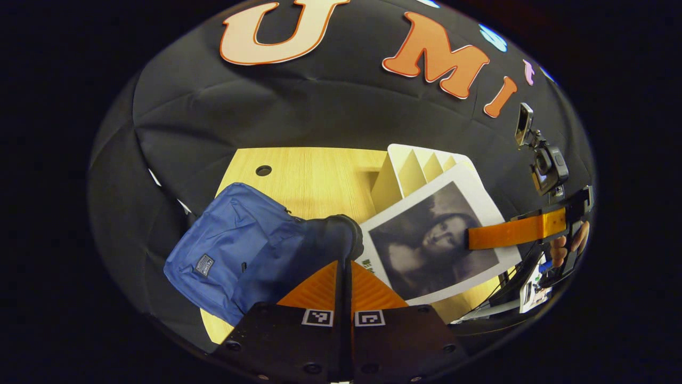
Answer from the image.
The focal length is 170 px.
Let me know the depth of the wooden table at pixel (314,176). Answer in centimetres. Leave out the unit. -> 57.4
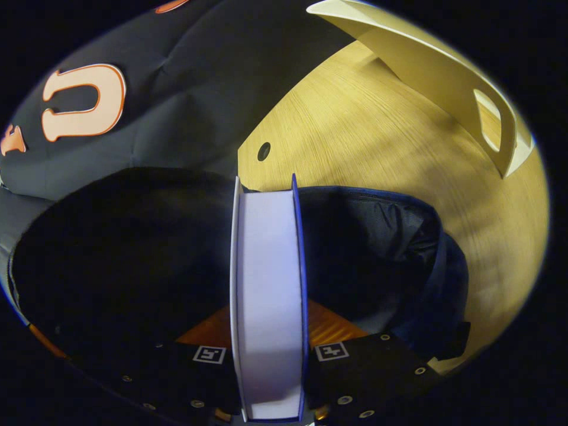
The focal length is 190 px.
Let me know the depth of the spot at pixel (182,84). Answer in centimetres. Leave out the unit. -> 27.0
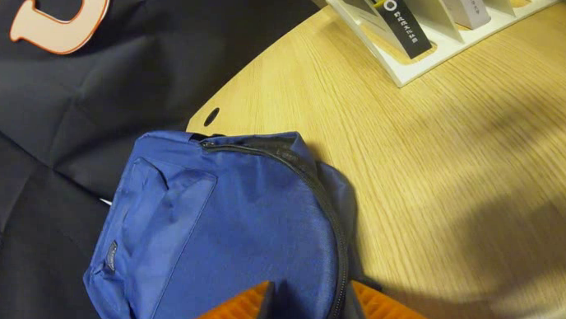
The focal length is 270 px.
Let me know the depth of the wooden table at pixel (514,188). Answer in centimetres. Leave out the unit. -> 11.8
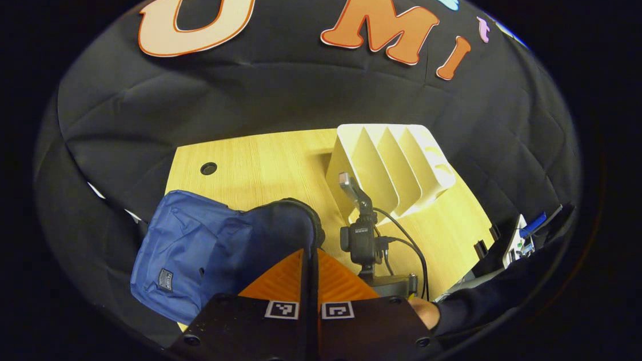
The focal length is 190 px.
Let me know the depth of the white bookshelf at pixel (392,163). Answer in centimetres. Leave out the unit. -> 51.5
